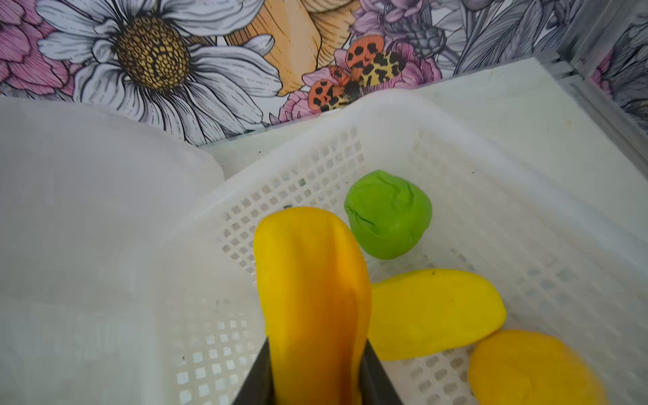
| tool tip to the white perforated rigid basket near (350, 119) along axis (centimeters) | 15 |
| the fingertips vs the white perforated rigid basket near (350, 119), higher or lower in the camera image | lower |
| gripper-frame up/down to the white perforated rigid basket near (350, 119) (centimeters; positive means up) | 7 |
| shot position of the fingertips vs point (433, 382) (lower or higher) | higher |
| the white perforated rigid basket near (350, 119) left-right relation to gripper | right |
